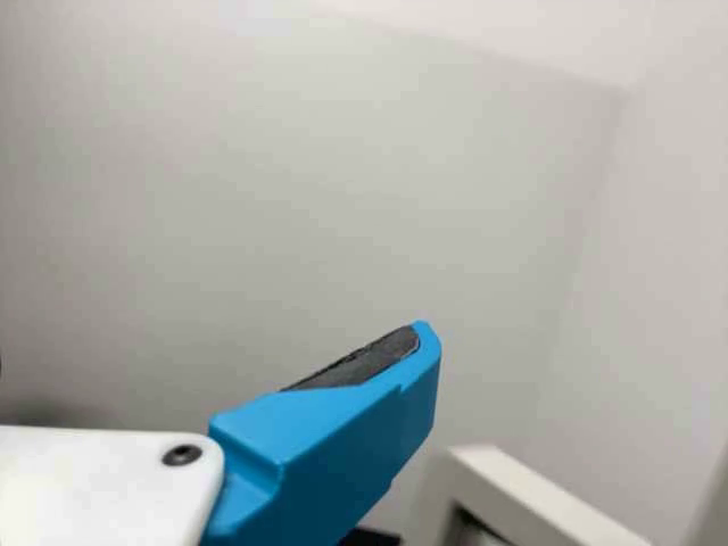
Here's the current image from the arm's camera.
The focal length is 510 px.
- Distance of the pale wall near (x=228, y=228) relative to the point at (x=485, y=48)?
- It's about 17.8 inches.
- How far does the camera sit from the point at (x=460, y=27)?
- I'd say 29.0 inches.
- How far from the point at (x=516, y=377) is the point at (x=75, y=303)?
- Estimated: 26.3 inches.
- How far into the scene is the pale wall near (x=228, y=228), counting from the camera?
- The depth is 29.4 inches.
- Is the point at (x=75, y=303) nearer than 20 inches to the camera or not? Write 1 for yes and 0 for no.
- 0
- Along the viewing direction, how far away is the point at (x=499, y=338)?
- Estimated at 31.1 inches.
